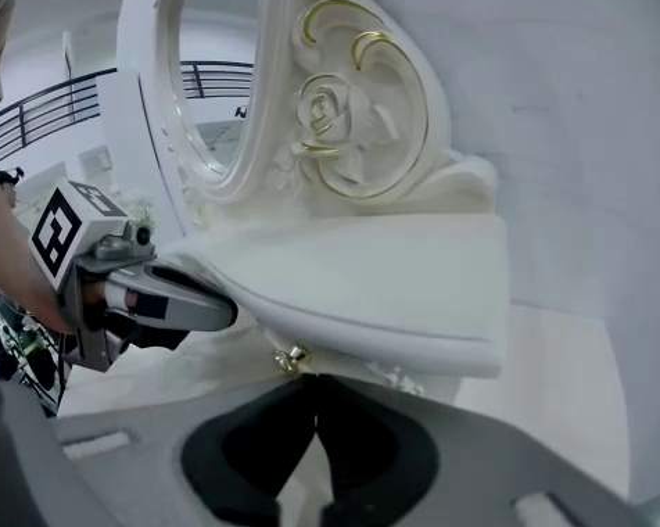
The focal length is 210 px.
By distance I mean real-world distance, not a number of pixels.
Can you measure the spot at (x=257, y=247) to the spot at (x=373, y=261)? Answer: About 0.119 m.
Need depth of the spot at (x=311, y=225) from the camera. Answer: About 0.217 m.
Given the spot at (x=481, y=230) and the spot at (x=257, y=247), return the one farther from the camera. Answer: The spot at (x=257, y=247).
